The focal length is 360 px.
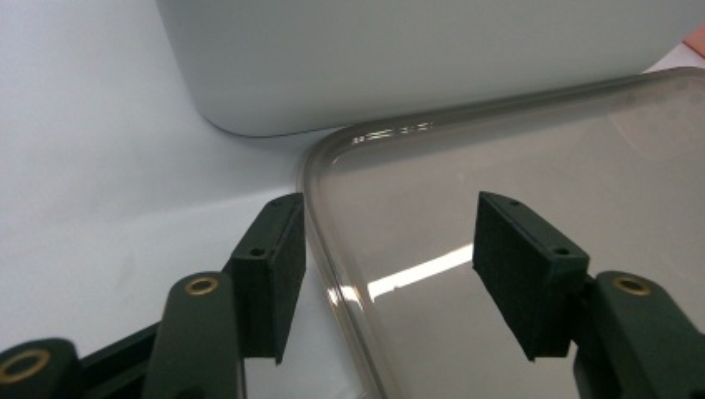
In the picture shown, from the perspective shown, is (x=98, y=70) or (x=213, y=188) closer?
(x=213, y=188)

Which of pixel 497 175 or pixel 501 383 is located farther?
pixel 497 175

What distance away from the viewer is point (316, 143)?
0.509ft

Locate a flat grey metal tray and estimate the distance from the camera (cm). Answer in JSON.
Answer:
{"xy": [539, 150], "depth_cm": 18.2}

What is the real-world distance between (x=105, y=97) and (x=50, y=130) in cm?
2.5

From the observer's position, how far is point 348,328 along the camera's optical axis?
11.8 cm

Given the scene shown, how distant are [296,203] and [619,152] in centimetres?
18.9

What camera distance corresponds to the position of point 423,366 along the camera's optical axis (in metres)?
0.116

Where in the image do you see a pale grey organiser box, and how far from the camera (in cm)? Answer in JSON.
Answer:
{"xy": [416, 57], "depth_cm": 14.0}

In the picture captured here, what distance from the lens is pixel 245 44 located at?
112 mm

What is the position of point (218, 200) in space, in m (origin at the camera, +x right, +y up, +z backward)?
(-0.050, -0.001, -0.136)

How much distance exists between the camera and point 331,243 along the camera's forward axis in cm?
13.4

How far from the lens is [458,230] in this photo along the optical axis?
14.7 cm

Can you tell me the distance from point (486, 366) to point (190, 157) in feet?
0.440

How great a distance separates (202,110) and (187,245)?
0.057m

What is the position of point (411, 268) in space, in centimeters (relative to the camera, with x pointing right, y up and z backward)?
(2.2, -2.6, -13.4)

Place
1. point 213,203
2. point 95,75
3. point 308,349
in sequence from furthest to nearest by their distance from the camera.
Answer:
point 95,75 > point 213,203 > point 308,349

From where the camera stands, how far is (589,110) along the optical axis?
0.684ft

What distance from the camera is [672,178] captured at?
18.9 centimetres
